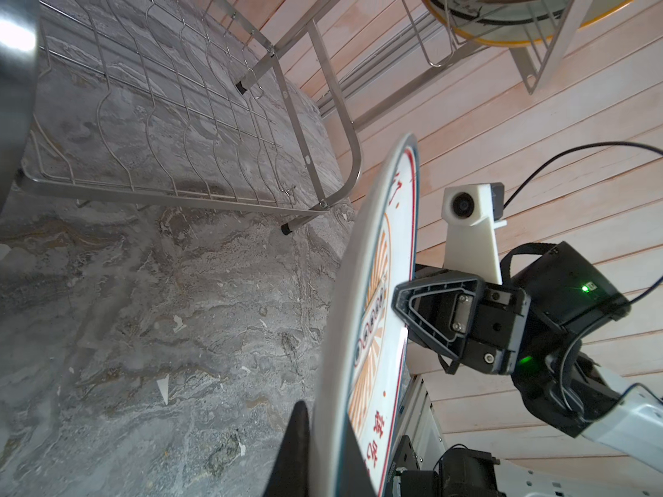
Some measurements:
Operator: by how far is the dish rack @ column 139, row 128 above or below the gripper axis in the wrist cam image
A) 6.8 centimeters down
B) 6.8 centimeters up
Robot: B)
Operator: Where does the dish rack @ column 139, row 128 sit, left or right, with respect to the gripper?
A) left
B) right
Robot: A)
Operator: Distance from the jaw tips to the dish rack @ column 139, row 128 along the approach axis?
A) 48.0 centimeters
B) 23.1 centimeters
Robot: B)
